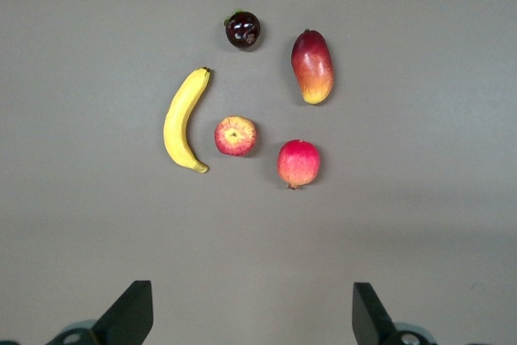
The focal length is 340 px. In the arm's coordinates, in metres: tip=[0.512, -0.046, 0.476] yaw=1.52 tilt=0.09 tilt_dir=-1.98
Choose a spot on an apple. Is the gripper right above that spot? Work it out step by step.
Apple: at (236, 132)
Spot straight below the gripper: (290, 189)
Offset right in the image ≈ -0.086 m
Offset up in the image ≈ 0.105 m
Image right, in the arm's axes = (cos(yaw), sin(yaw)) = (cos(1.52), sin(1.52)) = (0.051, 0.999)
Image up, in the arm's axes = (-sin(yaw), cos(yaw)) = (-0.999, 0.051)
Move = offset right · image right + offset up · image up = -0.086 · (0.051, 0.999) + 0.105 · (-0.999, 0.051) = (-0.109, -0.081) m
Goal = tip + move = (0.512, -0.046) + (-0.109, -0.081) = (0.403, -0.127) m
Length of the move = √((-0.109)² + (-0.081)²) = 0.136 m
Lined up (within 0.02 m)? 0.136 ≥ 0.02, so no
